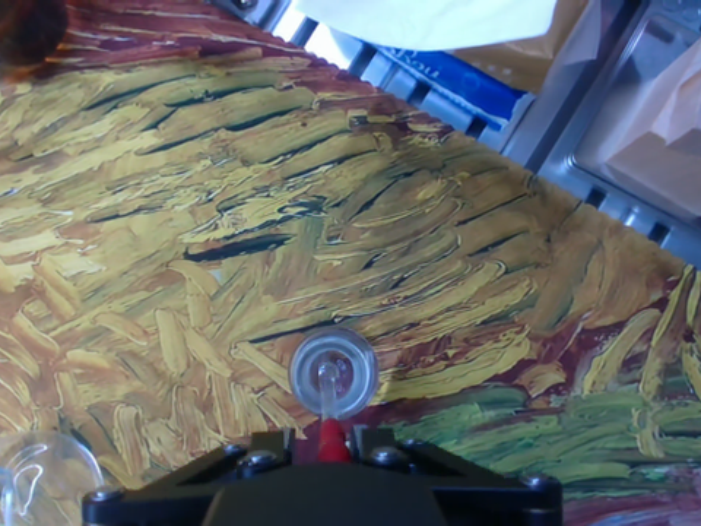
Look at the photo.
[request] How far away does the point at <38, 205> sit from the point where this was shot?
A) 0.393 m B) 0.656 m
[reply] A
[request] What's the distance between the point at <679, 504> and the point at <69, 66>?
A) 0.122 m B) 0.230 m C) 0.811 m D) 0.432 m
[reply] D
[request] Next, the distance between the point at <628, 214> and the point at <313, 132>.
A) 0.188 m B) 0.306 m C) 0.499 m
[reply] A
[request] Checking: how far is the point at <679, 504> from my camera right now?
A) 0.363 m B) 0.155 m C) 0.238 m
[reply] A
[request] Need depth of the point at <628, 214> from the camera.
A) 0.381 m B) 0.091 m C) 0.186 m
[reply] A
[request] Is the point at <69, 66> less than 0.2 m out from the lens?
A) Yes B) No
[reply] B
